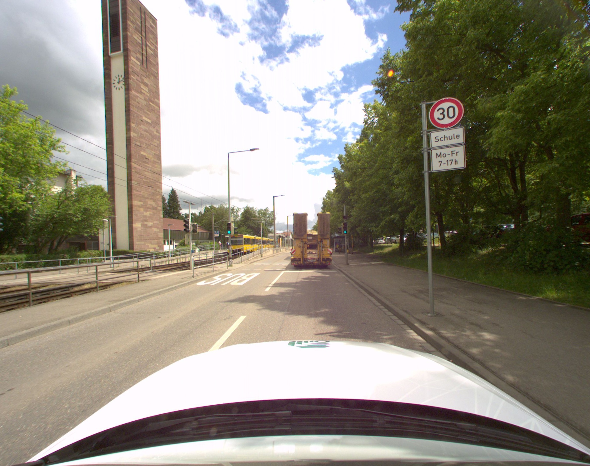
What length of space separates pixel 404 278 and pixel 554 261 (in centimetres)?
490

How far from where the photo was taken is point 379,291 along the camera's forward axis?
739cm

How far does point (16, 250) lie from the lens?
20.9 m

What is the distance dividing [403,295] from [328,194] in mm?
42095

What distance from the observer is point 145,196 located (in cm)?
3634

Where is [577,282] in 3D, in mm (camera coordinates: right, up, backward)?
(6969, -1216, -5963)

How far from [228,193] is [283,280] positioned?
10112 millimetres

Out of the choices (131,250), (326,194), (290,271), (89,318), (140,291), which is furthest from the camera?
(326,194)

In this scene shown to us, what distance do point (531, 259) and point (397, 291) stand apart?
6004 mm

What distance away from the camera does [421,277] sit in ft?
31.8

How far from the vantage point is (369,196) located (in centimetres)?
1712

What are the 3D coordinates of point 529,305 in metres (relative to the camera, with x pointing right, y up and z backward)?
(4.90, -1.49, -5.08)

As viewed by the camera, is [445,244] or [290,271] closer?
[290,271]

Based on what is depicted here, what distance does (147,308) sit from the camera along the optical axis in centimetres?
633

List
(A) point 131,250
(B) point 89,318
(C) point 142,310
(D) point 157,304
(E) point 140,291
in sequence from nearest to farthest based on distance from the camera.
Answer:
(B) point 89,318 < (C) point 142,310 < (D) point 157,304 < (E) point 140,291 < (A) point 131,250

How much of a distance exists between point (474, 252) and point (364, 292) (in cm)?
1026

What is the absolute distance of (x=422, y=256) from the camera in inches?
706

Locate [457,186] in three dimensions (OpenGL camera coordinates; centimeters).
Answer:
(812, 225, -1247)

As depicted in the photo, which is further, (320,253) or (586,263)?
(320,253)

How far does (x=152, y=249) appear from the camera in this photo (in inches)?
1448

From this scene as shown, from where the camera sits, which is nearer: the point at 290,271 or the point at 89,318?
the point at 89,318

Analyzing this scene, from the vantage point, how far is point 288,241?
236 ft

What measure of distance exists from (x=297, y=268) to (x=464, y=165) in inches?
494
